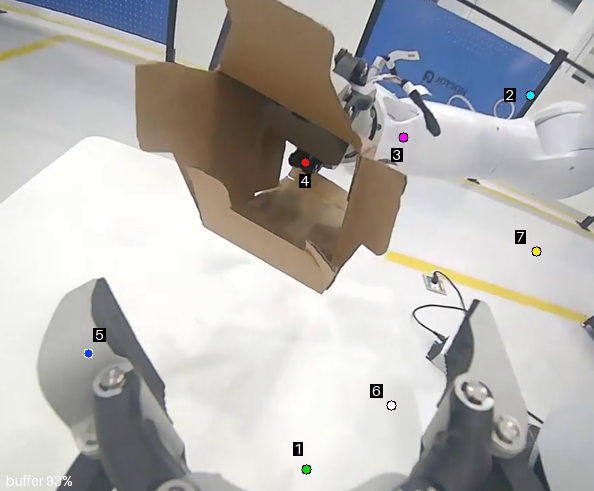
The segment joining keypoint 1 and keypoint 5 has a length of 308 millimetres.
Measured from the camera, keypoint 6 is 400 millimetres away.
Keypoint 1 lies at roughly 306 millimetres from the camera.
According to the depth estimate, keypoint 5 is 81 millimetres from the camera.
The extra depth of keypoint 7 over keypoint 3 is 2124 millimetres.
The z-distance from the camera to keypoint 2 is 2743 millimetres.
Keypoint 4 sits 256 millimetres from the camera.
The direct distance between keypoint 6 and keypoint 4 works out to 328 millimetres.
